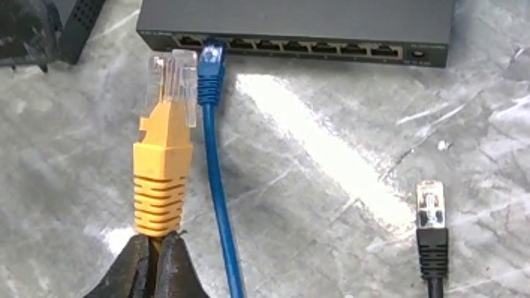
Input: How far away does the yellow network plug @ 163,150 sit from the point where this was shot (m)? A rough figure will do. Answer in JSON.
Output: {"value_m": 0.13}
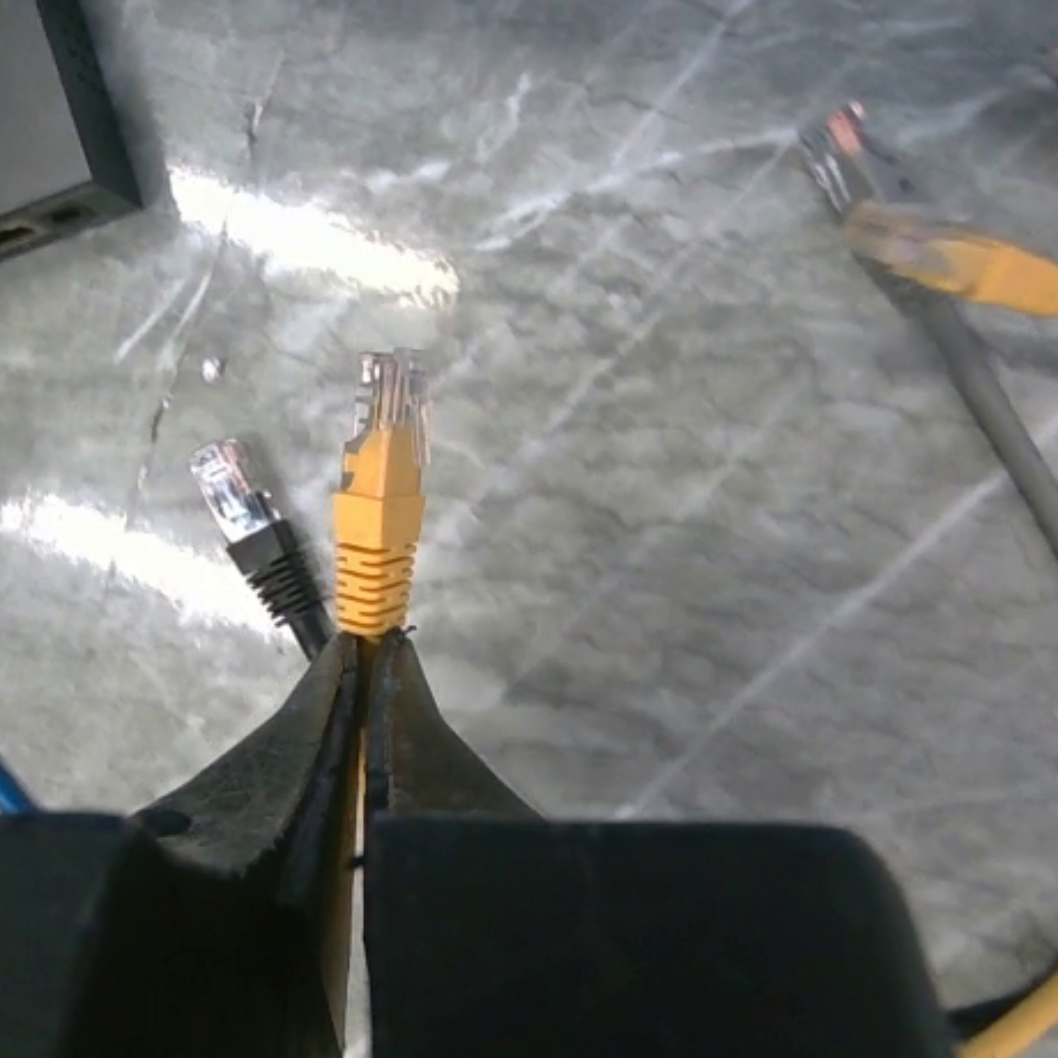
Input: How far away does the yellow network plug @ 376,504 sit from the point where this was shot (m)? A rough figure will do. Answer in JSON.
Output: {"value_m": 0.13}
